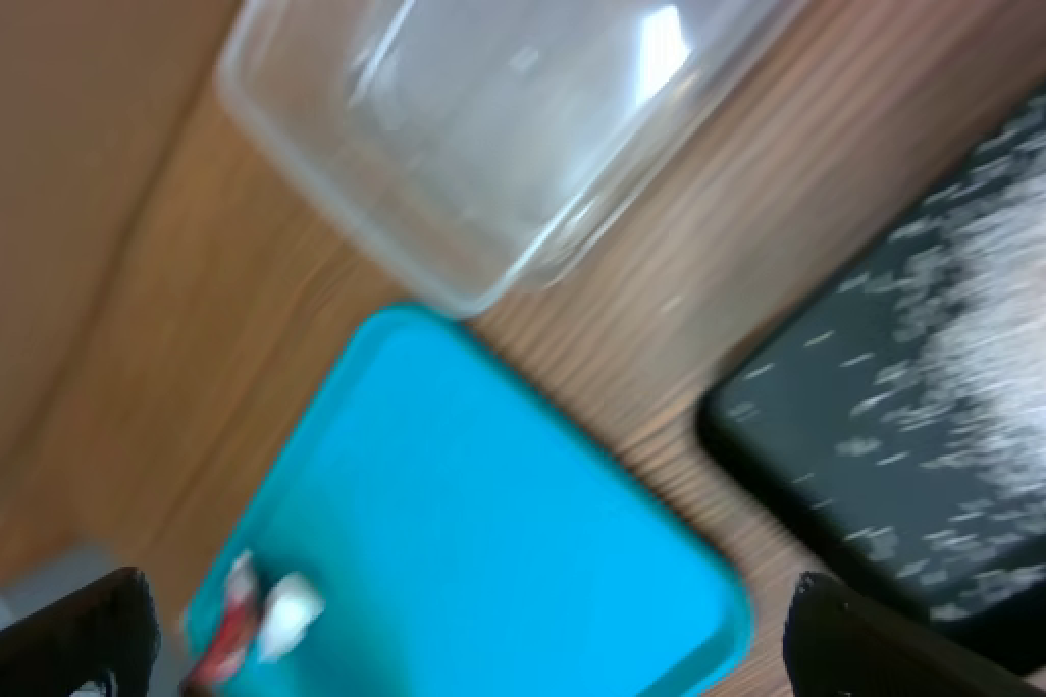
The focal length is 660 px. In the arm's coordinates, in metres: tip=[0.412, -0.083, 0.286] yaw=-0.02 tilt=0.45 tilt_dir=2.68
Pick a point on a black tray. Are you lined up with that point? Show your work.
Black tray: at (1018, 592)
Going straight down, the gripper lands at: (686, 310)
Offset right in the picture ≈ 0.166 m
Offset up in the picture ≈ -0.125 m
Picture right, in the arm's axes = (cos(yaw), sin(yaw)) = (cos(-0.02), sin(-0.02)) = (1.000, -0.020)
Picture up, in the arm's axes = (-sin(yaw), cos(yaw)) = (0.020, 1.000)
Move = offset right * picture right + offset up * picture up = 0.166 * (1.000, -0.020) + (-0.125) * (0.020, 1.000) = (0.164, -0.128) m
Goal = tip + move = (0.412, -0.083) + (0.164, -0.128) = (0.576, -0.211) m
Length of the move = sqrt(0.164^2 + (-0.128)^2) = 0.208 m
Lined up (within 0.02 m)? 0.208 >= 0.02, so no
